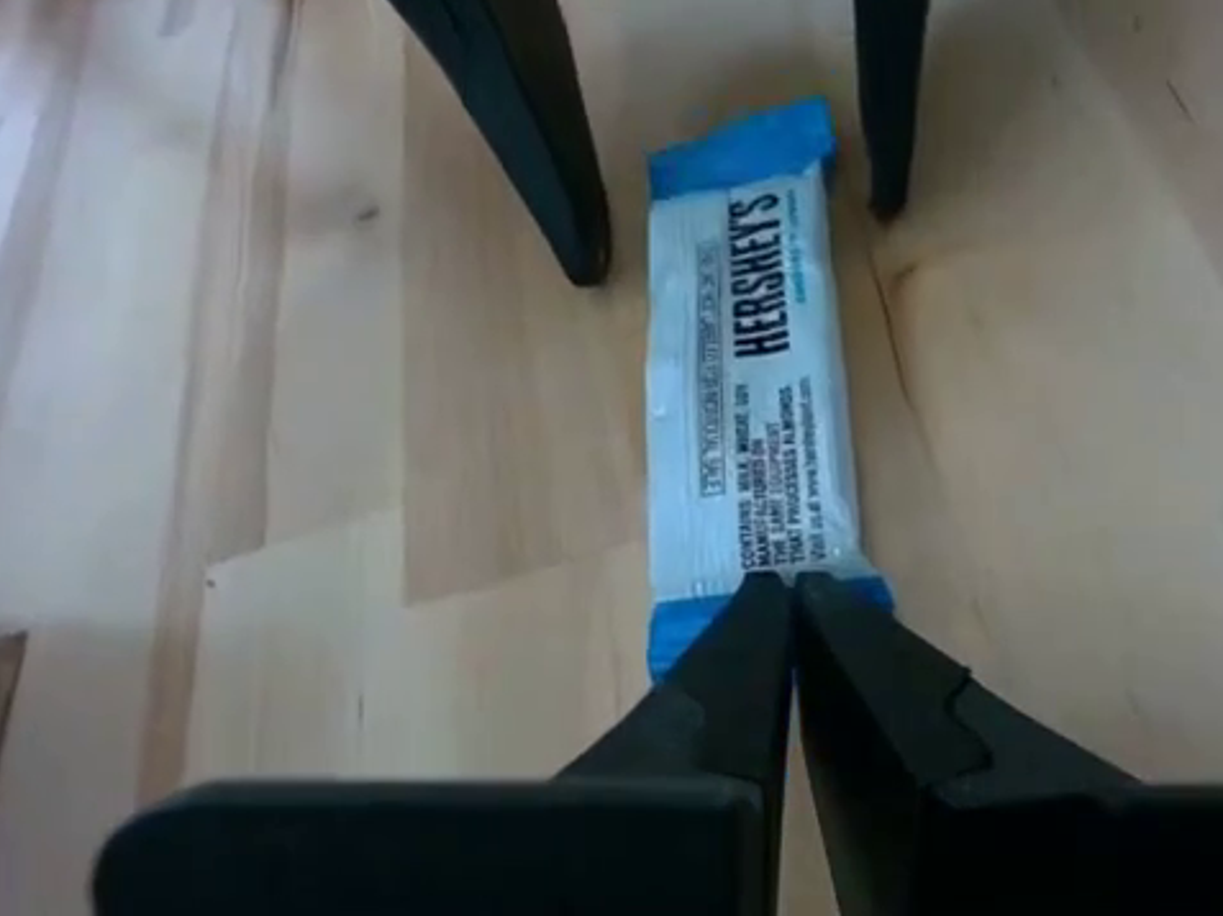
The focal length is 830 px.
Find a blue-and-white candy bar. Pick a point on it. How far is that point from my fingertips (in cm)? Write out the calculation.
Where the fingertips would meet: at (791, 607), depth: about 11.0 cm
Blue-and-white candy bar: at (749, 378), depth: about 12.3 cm
Forward = object depth - fingertip depth = 12.3 - 11.0 = 1.3 cm
Right of the fingertips: about -0.5 cm
Down from the fingertips: about -3.1 cm
Straight-line distance = sqrt(forward^2 + right^2 + down^2) = sqrt(1.3^2 + (-0.5)^2 + (-3.1)^2) = 3.4 cm
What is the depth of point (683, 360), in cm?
12.8
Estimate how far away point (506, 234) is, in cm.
16.5
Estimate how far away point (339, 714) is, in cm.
13.2
